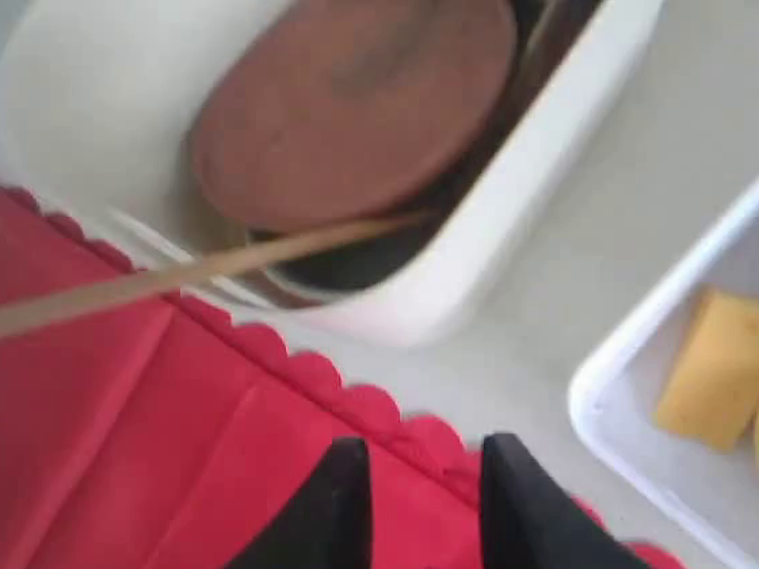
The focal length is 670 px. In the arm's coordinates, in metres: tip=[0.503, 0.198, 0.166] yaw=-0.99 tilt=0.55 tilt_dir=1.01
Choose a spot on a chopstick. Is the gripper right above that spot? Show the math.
Chopstick: pixel (190, 278)
Where the gripper would land: (512, 431)
Offset right in the picture ≈ -0.080 m
Offset up in the picture ≈ 0.048 m
Picture right, in the arm's axes = (cos(yaw), sin(yaw)) = (cos(-0.99), sin(-0.99)) = (0.549, -0.836)
Picture up, in the arm's axes = (-sin(yaw), cos(yaw)) = (0.836, 0.549)
Move = offset right · picture right + offset up · picture up = -0.080 · (0.549, -0.836) + 0.048 · (0.836, 0.549) = (-0.004, 0.093) m
Goal = tip + move = (0.503, 0.198) + (-0.004, 0.093) = (0.499, 0.291) m
Distance to move = √((-0.004)² + 0.093²) = 0.093 m
Lined up (within 0.02 m)? 0.093 ≥ 0.02, so no
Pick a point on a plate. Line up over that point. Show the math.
Plate: pixel (353, 102)
Where the gripper would land: (512, 431)
Offset right in the picture ≈ -0.060 m
Offset up in the picture ≈ 0.134 m
Picture right, in the arm's axes = (cos(yaw), sin(yaw)) = (cos(-0.99), sin(-0.99)) = (0.549, -0.836)
Picture up, in the arm's axes = (-sin(yaw), cos(yaw)) = (0.836, 0.549)
Move = offset right · picture right + offset up · picture up = -0.060 · (0.549, -0.836) + 0.134 · (0.836, 0.549) = (0.079, 0.124) m
Goal = tip + move = (0.503, 0.198) + (0.079, 0.124) = (0.582, 0.322) m
Distance to move = √(0.079² + 0.124²) = 0.147 m
Lined up to begin with (within 0.02 m)? 0.147 ≥ 0.02, so no
